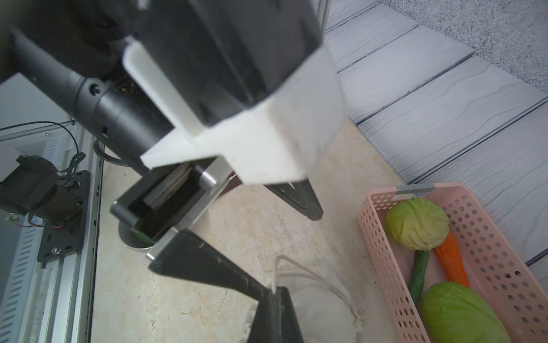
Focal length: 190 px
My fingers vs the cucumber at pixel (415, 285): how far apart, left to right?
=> 24.6 cm right
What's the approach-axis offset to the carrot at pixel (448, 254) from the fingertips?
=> 20.2 cm
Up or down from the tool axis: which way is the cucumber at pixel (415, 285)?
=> down
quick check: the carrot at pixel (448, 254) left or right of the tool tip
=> right
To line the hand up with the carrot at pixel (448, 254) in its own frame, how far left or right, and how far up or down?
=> 32.5 cm right and 17.9 cm down
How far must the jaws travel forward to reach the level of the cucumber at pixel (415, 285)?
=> 16.1 cm
